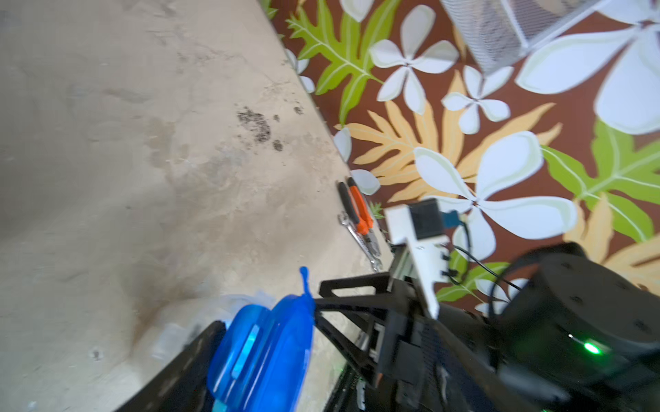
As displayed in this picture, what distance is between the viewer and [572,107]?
0.32 meters

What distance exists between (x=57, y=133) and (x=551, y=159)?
2.001ft

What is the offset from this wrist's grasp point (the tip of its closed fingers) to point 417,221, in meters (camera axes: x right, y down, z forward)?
(0.076, -0.036, 0.103)

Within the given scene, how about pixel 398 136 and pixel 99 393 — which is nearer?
pixel 99 393

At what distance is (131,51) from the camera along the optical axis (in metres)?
0.27

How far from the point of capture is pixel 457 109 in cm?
40.0

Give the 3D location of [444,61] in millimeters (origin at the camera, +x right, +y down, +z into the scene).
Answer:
(191, -220, 381)

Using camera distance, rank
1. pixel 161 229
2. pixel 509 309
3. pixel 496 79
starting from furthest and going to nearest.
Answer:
pixel 496 79, pixel 161 229, pixel 509 309

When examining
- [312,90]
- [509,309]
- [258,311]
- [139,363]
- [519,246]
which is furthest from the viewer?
[312,90]

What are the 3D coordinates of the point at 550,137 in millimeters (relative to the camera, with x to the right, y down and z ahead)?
(334, -94, 348)

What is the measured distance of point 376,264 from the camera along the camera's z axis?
19.06 inches

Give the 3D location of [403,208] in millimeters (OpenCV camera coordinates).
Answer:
(65, 4, 200)

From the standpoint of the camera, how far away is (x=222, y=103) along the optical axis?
0.33m

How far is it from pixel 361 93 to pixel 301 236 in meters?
0.30

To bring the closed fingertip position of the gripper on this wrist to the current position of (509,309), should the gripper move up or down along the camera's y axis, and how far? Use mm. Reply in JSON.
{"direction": "down", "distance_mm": 23}

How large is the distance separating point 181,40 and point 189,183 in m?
0.19

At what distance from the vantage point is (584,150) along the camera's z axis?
0.33m

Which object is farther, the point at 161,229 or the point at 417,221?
the point at 161,229

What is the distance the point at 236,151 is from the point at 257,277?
0.547 ft

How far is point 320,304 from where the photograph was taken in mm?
204

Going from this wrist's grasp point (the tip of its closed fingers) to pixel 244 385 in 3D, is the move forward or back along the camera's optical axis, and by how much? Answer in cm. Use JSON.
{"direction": "back", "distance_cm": 1.9}

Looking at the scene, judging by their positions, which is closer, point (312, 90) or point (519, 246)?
point (519, 246)

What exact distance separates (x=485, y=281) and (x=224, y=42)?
66.2cm

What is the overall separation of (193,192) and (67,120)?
0.12 m

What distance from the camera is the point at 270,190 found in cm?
35.1

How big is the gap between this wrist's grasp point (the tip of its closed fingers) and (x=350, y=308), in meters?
0.10

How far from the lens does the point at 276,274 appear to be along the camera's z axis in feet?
1.06
